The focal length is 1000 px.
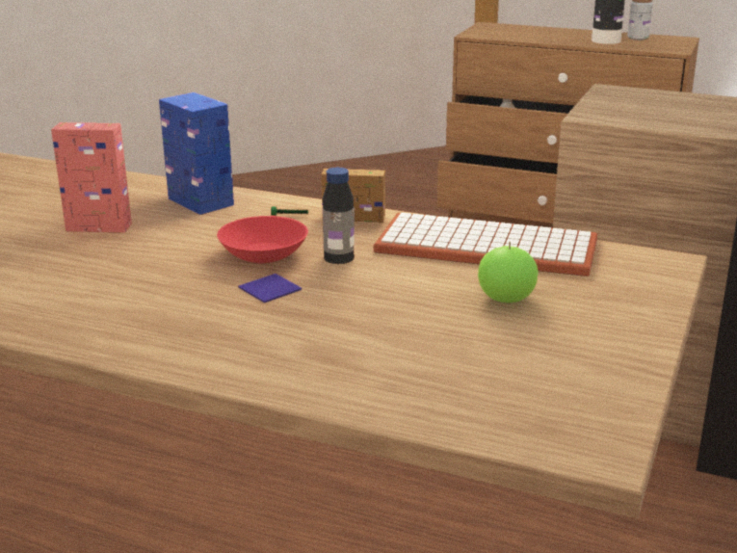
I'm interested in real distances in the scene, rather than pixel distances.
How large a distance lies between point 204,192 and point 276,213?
0.12m

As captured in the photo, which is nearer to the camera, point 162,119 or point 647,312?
point 647,312

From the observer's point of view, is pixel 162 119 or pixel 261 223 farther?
pixel 162 119

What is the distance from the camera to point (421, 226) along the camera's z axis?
1.46 meters

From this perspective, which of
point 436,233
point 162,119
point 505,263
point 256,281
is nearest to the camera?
point 505,263

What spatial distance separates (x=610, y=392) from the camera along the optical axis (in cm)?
107.1

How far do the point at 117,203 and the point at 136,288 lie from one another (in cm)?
20.8

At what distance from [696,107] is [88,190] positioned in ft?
5.32

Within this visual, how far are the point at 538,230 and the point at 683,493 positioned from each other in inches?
48.81

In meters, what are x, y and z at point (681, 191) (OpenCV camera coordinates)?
(0.734, -0.200, 2.337)

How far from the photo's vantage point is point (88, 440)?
8.619 feet

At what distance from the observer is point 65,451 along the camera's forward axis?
2.58 metres

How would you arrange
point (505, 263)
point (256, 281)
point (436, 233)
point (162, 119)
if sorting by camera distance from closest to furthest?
point (505, 263) → point (256, 281) → point (436, 233) → point (162, 119)

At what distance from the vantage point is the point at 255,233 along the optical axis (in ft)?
4.74

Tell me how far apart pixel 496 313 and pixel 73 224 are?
657mm

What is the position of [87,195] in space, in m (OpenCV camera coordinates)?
(-0.412, -0.119, 1.464)

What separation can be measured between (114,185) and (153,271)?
174 millimetres

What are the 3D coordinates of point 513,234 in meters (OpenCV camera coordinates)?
(0.207, -0.060, 1.429)

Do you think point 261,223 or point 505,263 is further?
point 261,223

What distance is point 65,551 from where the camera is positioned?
2.23 metres

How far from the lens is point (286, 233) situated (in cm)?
143.8

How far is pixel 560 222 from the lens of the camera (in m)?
2.49

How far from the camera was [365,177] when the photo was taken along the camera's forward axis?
1491mm
